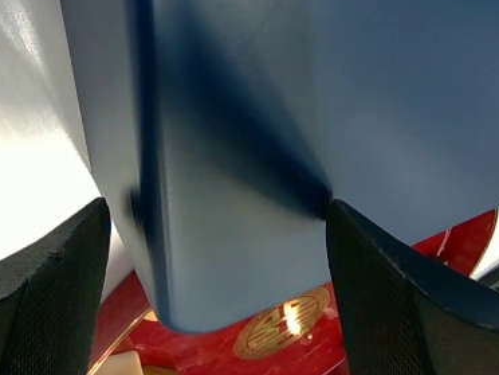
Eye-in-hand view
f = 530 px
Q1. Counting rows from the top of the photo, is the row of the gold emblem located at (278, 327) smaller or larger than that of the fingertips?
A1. Larger.

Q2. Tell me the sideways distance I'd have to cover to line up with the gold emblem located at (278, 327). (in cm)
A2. Right 3.6 cm.

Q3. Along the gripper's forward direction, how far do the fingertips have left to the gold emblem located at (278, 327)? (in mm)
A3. About 42 mm.

